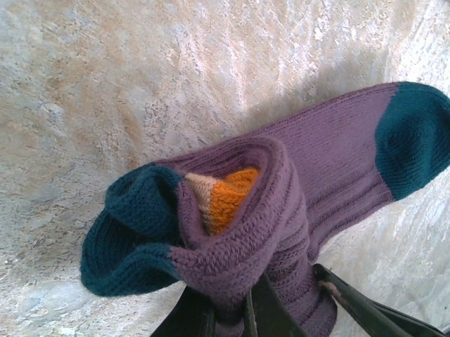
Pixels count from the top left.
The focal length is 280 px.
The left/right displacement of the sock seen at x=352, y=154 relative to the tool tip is 2.6 inches to the right.
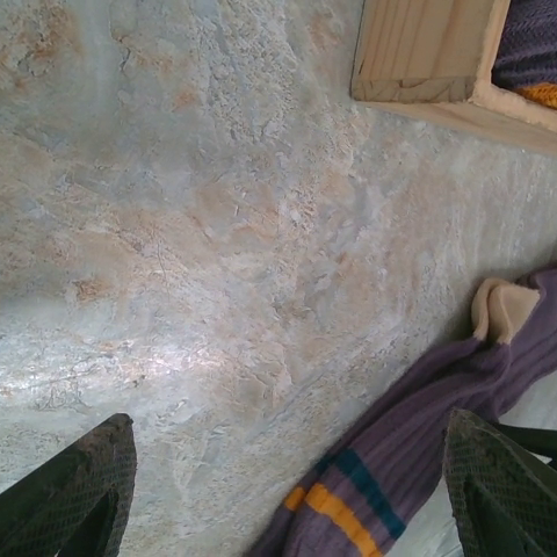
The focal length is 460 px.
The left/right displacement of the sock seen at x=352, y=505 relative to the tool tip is 1.2 inches to the right.
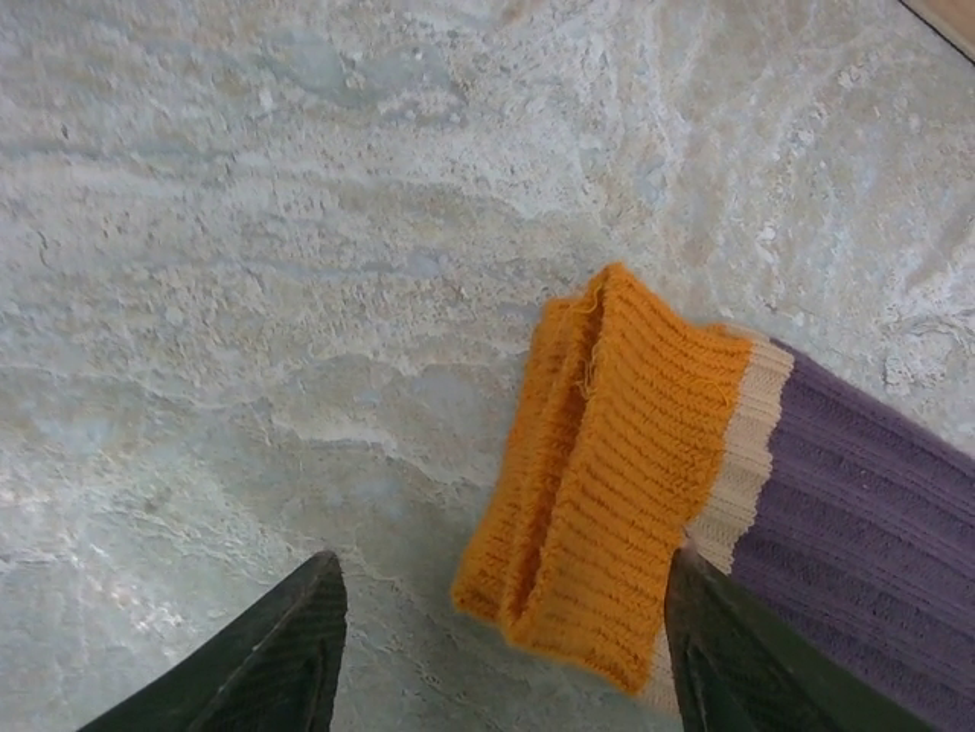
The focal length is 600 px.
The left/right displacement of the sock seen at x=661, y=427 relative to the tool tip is 1.3 inches to the right.
